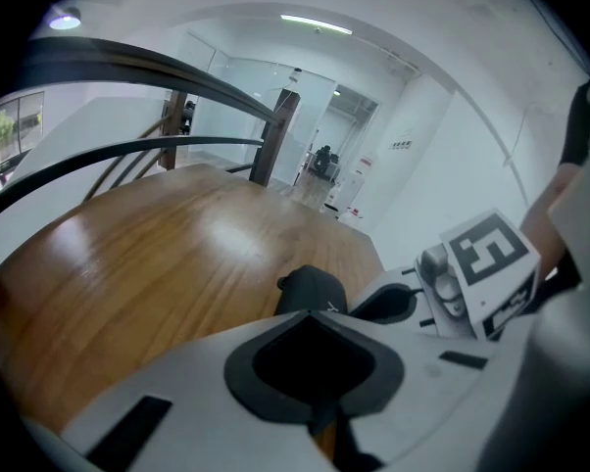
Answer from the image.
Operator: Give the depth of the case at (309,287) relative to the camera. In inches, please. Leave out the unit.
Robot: 5.5
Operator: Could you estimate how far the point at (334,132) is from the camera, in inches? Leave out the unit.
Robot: 184.0
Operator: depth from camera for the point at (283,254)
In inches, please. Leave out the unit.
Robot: 9.1
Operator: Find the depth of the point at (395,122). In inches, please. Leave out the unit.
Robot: 66.7
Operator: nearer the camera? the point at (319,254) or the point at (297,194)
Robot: point at (319,254)
